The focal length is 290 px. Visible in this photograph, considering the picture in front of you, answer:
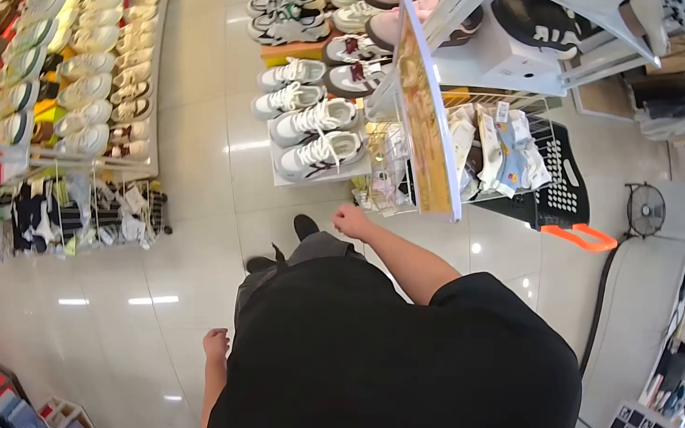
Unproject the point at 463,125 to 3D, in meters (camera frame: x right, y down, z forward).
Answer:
(0.320, -0.233, 0.681)

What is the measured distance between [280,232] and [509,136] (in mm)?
1129

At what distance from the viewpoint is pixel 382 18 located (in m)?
0.431

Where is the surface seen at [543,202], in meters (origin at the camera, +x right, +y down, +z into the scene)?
(1.033, -0.063, 1.211)

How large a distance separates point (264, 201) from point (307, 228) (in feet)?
0.842

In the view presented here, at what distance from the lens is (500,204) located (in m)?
0.894

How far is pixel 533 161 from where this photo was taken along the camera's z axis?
0.705 m

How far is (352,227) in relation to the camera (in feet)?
1.958

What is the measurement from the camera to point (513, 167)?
685 millimetres

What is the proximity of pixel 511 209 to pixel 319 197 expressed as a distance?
2.868 feet

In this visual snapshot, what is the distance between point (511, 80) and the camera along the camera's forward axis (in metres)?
0.519

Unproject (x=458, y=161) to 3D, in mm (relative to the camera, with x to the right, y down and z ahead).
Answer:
(291, -131, 669)

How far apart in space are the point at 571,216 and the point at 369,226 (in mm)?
1123

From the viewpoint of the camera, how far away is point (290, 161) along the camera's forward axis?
77.1cm

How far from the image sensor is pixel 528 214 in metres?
0.885

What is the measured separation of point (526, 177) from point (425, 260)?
0.524 meters

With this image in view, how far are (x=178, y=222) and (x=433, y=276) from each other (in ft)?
5.059

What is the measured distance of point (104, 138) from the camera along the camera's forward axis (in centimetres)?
72.3
